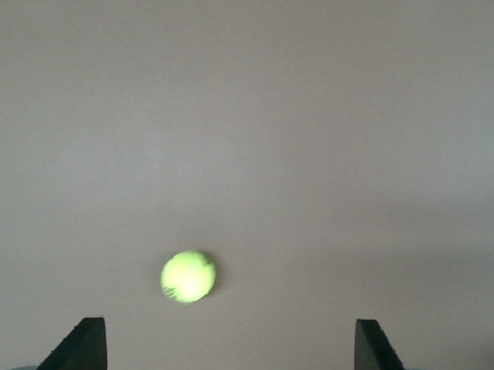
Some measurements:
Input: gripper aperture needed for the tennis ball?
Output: 7.2 cm
